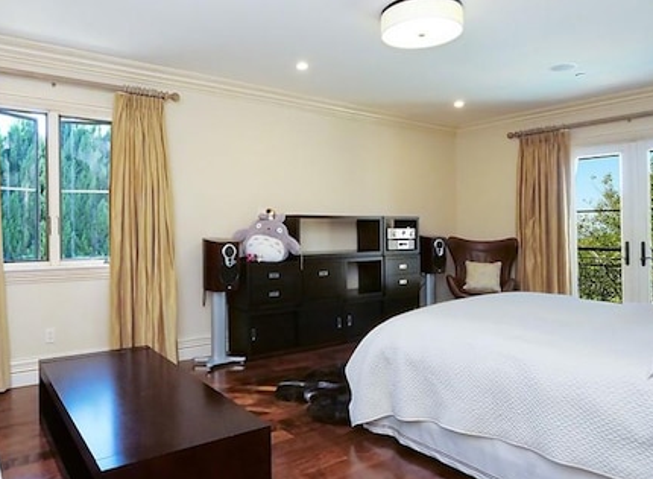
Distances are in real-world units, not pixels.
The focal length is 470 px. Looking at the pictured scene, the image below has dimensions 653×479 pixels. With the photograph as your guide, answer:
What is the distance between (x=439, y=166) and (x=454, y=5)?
11.6 feet

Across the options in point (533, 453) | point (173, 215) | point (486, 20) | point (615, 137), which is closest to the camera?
point (533, 453)

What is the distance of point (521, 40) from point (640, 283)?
9.28 ft

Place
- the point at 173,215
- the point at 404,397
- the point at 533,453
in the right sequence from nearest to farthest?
the point at 533,453 → the point at 404,397 → the point at 173,215

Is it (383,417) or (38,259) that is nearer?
(383,417)

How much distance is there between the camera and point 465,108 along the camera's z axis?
5386mm

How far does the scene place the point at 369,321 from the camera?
4946mm

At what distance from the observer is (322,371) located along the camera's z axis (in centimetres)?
370

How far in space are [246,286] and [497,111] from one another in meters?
3.56

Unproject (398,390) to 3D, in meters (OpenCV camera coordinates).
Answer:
(0.36, 0.78, 2.43)

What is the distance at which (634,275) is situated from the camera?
4.92 metres

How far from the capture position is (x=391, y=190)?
18.6 ft

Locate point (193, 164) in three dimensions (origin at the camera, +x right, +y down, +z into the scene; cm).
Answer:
(-119, -66, 408)

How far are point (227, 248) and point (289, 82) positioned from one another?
1.64m

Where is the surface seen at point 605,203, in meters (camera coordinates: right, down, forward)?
(2.83, -0.36, 5.11)

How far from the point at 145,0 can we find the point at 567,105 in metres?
4.42

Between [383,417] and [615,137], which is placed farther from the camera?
[615,137]

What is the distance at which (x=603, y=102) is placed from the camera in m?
5.07

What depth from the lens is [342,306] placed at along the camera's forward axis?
15.4 feet

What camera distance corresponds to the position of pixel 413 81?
437cm

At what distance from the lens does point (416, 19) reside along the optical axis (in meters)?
2.74

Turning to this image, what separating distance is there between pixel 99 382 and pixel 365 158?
3.87 m
